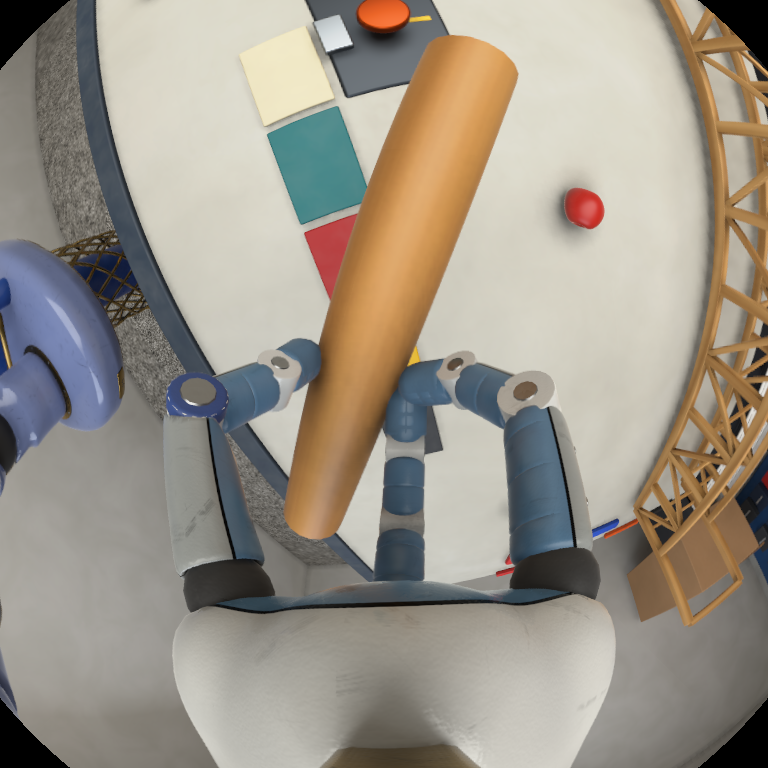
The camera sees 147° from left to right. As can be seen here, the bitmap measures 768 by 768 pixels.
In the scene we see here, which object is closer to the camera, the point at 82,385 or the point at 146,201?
the point at 146,201

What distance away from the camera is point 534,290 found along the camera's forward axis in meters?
0.365

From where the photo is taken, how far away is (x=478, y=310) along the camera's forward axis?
38.4cm

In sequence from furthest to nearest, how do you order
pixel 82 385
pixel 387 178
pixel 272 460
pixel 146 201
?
pixel 272 460 → pixel 82 385 → pixel 146 201 → pixel 387 178

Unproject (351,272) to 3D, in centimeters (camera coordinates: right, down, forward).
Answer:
(-1.2, -4.0, 10.1)

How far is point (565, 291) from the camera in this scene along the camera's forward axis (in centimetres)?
36.3

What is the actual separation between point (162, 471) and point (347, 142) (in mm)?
2028

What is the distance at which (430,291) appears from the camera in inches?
4.13

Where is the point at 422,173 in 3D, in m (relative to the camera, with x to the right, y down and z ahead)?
(0.012, -0.068, 0.079)

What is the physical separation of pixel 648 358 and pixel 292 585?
10.409 feet

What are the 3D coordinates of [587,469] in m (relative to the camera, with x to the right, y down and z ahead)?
(0.503, 0.211, 0.600)

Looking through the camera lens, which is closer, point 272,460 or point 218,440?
point 218,440

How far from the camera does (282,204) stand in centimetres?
30.1

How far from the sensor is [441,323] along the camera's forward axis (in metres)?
0.394

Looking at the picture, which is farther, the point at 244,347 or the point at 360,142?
the point at 244,347

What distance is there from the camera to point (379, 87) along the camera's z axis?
0.220 metres

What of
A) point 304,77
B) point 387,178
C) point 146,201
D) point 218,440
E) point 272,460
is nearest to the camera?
point 218,440

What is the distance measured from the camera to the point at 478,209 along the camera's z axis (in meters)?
0.308

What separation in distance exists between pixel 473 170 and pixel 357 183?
265 mm

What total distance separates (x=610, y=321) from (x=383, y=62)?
19.46 inches

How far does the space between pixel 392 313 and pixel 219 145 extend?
0.369 meters

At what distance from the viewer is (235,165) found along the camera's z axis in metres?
0.265

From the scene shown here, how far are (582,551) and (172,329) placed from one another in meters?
0.504
